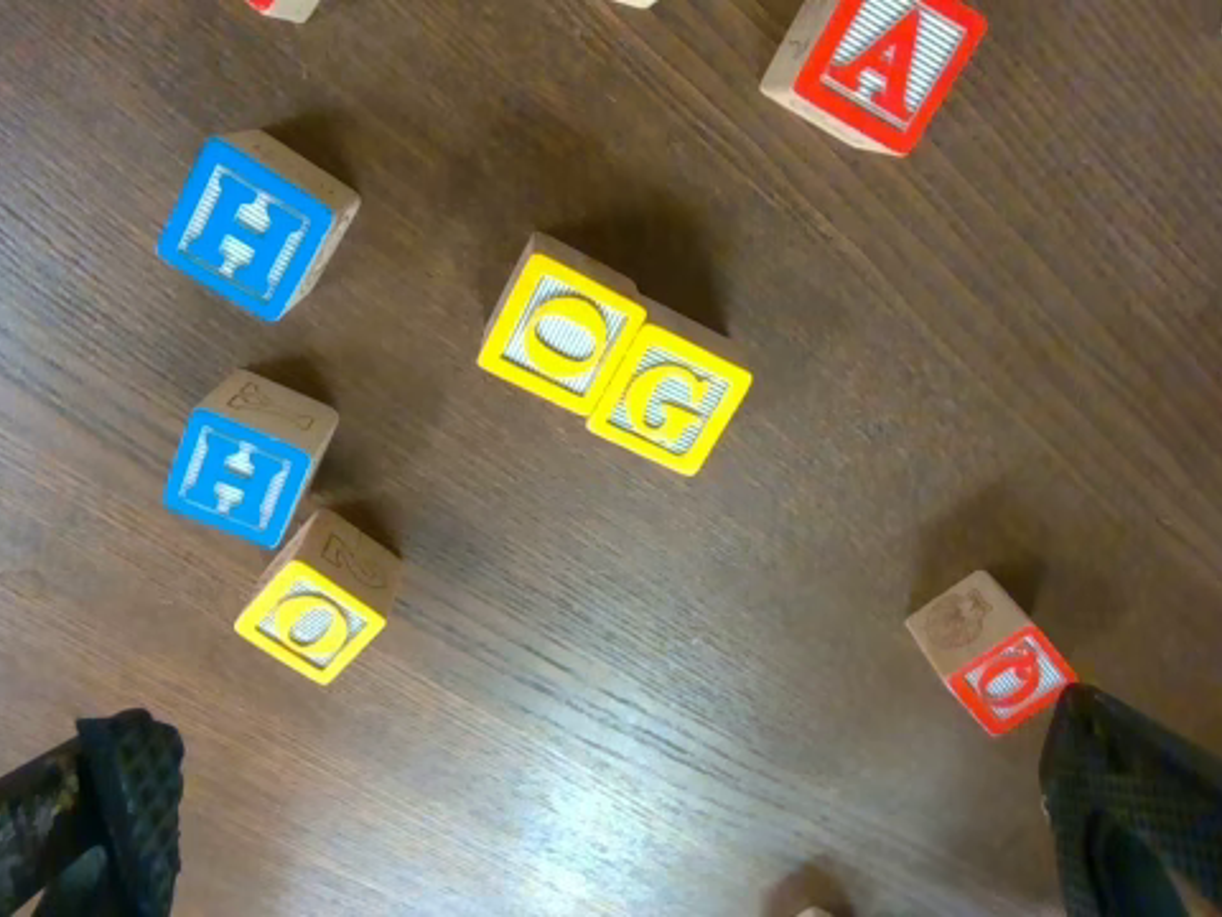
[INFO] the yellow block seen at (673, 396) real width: 0.031 m
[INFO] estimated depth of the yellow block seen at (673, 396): 0.201 m
